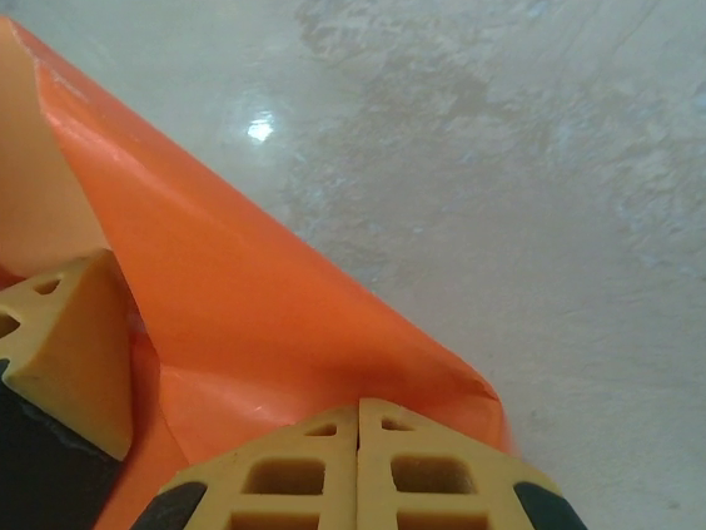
> In three-dimensional space, how far apart are the paper @ (276,315) and point (337,419)? Tell me briefly.
Just about 0.021 m.
> the paper @ (276,315) further than 0.16 m from cam
No.
> For this image, determine the depth of point (331,498). Tell me briefly.
Roughly 0.062 m.
> Which is nearest the camera out of point (337,419) and point (505,51)? Tell me briefly.
Point (337,419) is closer.
> When you look at this picture and think about how far things are from the camera, which would you say is nearer, point (78,3) or point (368,59)? Tell me briefly.
Point (368,59) is nearer.
> what depth is point (403,415) at
Tell me briefly.
I'd say 0.085 m.
> How much is the distance from point (331,498) to point (368,59)? Tell me briefly.
About 0.322 m, straight-line.
> If I'm looking through this camera, how far away is point (237,347)? Tell me briefly.
Point (237,347) sits about 0.096 m away.
